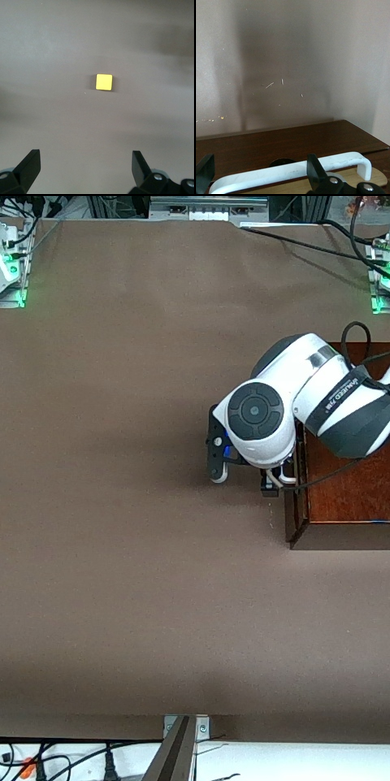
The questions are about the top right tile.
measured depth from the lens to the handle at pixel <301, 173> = 146 mm
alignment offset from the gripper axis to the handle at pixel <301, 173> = right: 40 mm, down: 6 mm
